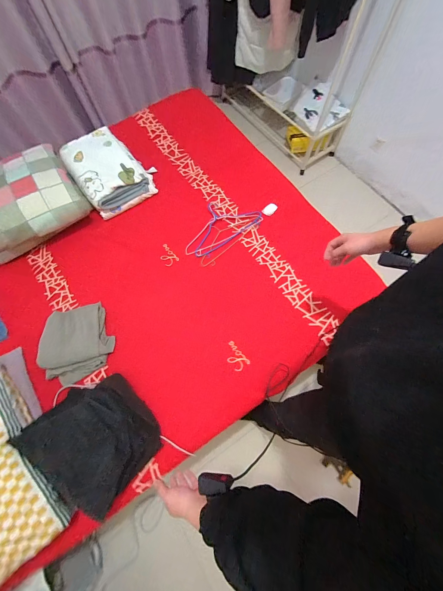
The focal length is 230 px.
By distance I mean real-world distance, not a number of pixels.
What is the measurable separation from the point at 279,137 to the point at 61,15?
1694 mm

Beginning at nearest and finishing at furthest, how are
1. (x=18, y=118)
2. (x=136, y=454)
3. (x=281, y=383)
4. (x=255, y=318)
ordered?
(x=136, y=454)
(x=281, y=383)
(x=255, y=318)
(x=18, y=118)

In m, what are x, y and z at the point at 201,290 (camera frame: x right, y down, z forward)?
(-0.099, -0.025, 1.118)

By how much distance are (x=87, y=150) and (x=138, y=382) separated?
1243 mm

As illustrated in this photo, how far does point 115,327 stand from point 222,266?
589 millimetres

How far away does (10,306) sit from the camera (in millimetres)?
1101

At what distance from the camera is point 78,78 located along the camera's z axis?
5.161 ft

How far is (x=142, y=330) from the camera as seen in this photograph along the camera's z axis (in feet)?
3.58

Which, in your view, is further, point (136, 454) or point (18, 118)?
point (18, 118)

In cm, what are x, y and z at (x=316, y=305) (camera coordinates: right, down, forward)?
(44.9, 4.7, 107.7)

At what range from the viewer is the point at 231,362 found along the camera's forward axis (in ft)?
3.30

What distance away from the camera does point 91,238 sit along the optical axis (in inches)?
48.11

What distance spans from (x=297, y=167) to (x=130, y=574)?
2983mm

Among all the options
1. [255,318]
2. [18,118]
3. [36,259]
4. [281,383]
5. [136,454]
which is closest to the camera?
[136,454]

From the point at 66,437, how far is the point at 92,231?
0.96m

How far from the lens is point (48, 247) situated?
47.66 inches

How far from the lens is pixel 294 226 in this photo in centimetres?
122.3

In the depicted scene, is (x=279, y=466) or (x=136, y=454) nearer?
(x=136, y=454)

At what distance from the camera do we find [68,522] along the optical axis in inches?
28.41

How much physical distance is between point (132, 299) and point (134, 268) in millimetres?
156

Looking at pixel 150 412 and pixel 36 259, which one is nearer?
pixel 150 412

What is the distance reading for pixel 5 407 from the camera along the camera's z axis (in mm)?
825

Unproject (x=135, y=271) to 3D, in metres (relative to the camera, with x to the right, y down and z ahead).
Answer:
(-0.434, -0.124, 1.159)
